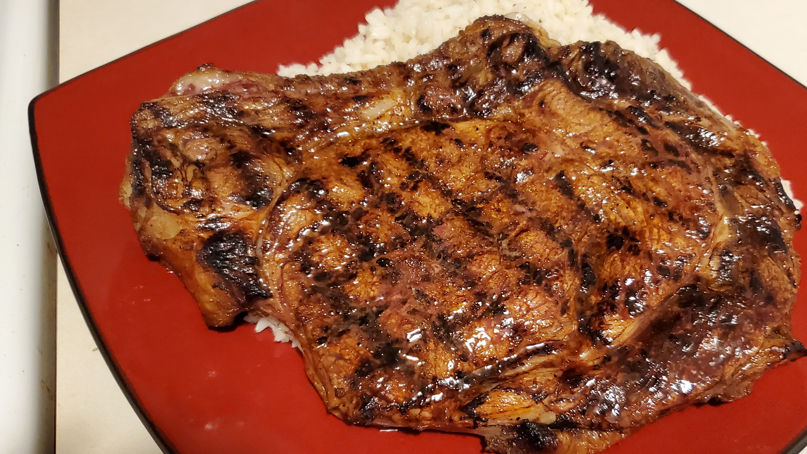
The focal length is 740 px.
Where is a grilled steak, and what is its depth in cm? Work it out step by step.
Location: (481, 237)
Opposite edges: (127, 177), (796, 287)
Span in pixels = √((796 - 127)² + (287 - 177)²) = 678 px
True span ≈ 21.0 cm
Depth = focal length · true span / span in pixels = 740 · 21.0 / 678 = 22.9 cm
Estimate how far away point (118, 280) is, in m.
0.256
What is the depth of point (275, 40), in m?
0.321
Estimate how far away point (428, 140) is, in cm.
24.1
